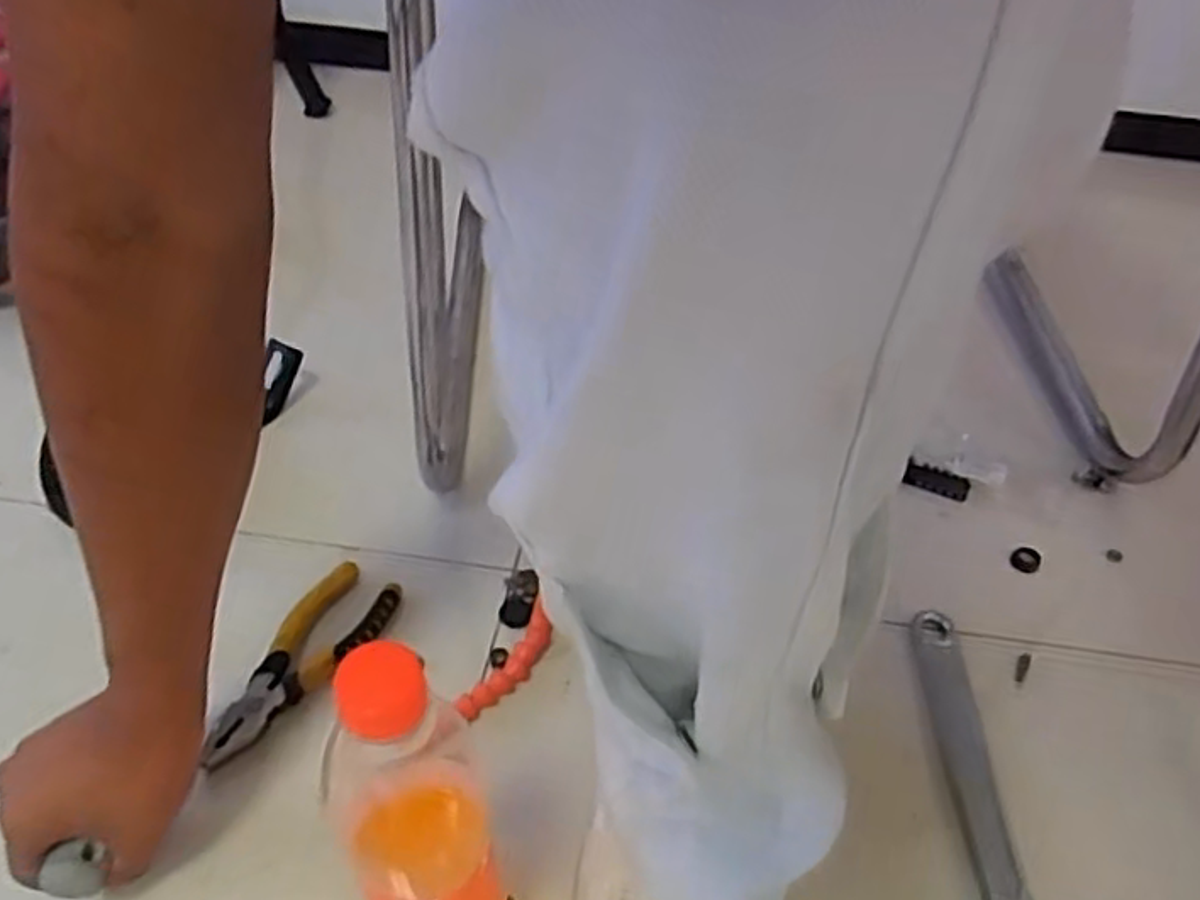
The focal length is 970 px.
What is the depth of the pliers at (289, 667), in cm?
60.2
